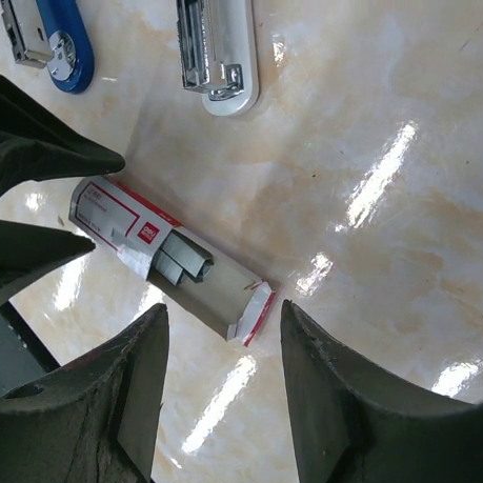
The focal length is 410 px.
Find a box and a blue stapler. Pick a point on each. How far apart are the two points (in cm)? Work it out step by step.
Box: at (220, 292), depth: about 23.0 cm
Blue stapler: at (47, 34), depth: about 25.0 cm
Difference in the image plane: about 18.9 cm
Depth difference = 25.0 - 23.0 = 2.0 cm
Total distance = sqrt(difference in the image plane^2 + depth difference^2) = sqrt(18.9^2 + 2.0^2) = 19.0 cm
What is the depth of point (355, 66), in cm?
17.0
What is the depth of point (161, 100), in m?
0.228
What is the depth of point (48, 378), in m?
0.082
